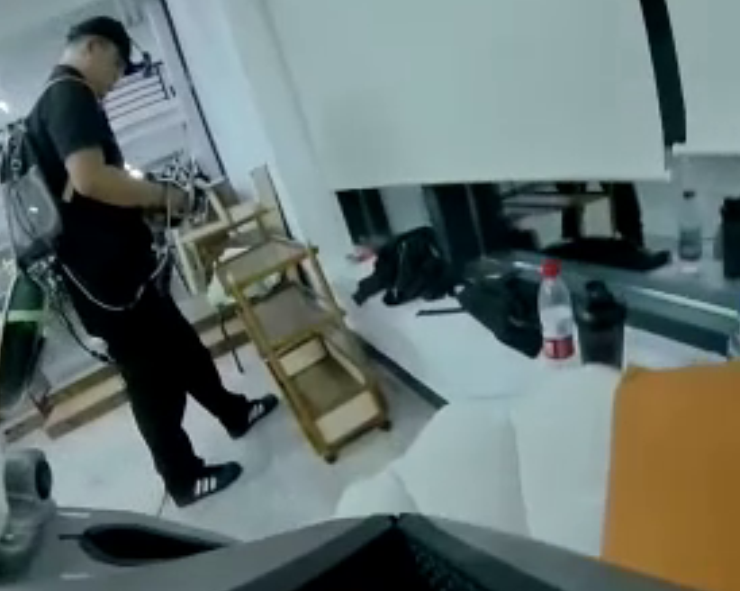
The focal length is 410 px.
Which is more close to camera, point x=58, y=398 or point x=503, y=398?
point x=503, y=398
From the camera, how far is point x=463, y=411? No need to be exact.
67 centimetres
How far back from the lens is point x=498, y=457? No need to be exact.
60 centimetres
For this image, determine the depth of point x=625, y=136. No need to be exact.
59 centimetres
